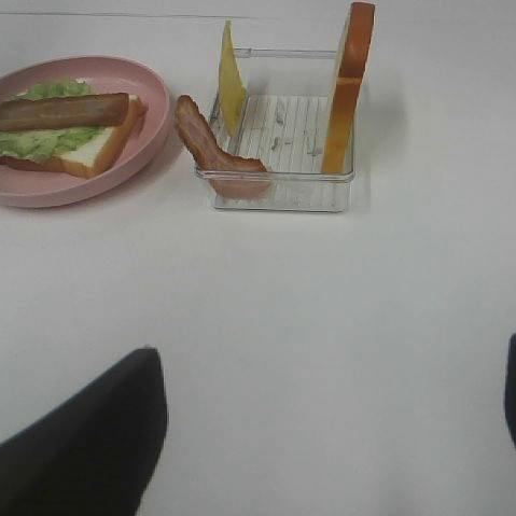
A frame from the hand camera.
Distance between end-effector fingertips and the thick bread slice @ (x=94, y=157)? about 43.6 centimeters
